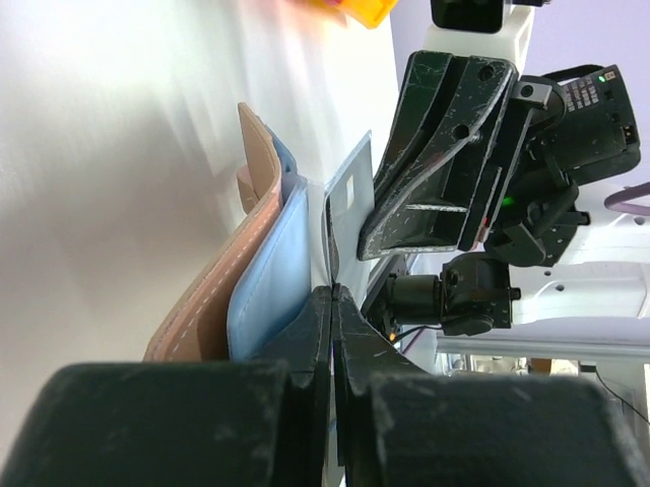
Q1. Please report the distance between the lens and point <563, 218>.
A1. 308 millimeters or so.

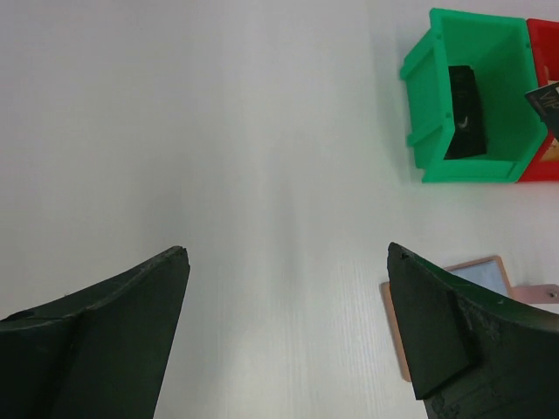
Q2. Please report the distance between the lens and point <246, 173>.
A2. 370 millimeters or so.

